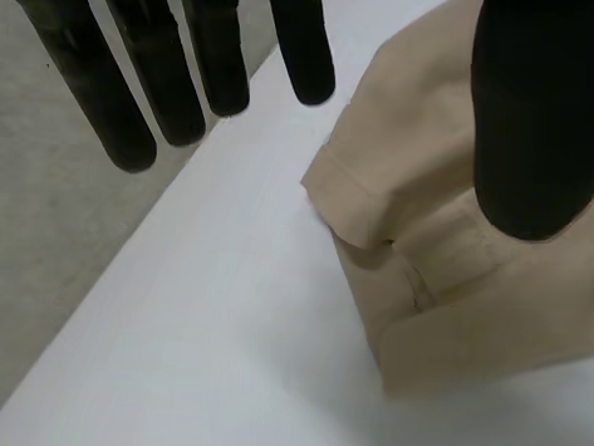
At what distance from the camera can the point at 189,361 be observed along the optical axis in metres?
0.36

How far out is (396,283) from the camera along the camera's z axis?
0.908ft

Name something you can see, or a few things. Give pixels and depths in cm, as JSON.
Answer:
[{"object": "shorts", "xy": [441, 268], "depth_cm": 26.2}]

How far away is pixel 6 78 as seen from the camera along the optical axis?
0.56 metres

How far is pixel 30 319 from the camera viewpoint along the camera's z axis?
0.61 meters

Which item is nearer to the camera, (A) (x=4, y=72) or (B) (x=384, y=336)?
(B) (x=384, y=336)

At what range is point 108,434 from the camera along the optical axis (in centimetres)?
37.9

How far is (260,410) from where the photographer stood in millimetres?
282

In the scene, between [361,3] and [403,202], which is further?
[361,3]

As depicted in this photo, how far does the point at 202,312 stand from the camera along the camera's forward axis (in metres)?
0.39

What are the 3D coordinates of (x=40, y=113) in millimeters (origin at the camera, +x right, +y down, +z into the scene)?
(-306, -131, 580)

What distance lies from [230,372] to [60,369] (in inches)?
12.25

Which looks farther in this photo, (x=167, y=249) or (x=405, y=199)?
(x=167, y=249)

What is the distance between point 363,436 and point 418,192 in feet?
0.47

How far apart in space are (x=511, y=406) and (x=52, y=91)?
58.9 cm

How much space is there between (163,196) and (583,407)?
56.2 cm

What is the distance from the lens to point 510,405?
196 mm

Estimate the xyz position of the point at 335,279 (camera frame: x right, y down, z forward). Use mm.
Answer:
(24, 35, 308)
